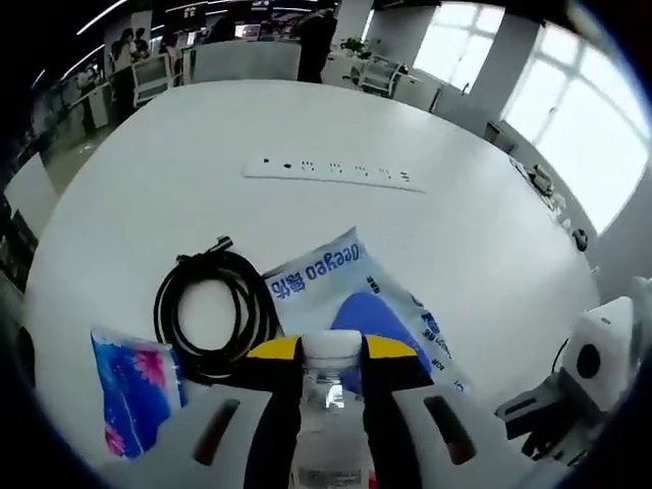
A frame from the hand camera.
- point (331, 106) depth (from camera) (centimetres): 49.0
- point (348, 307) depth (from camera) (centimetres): 18.0
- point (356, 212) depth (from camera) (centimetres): 26.6
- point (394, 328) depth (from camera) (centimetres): 17.6
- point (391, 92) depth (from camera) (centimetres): 243.3
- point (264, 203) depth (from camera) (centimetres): 24.2
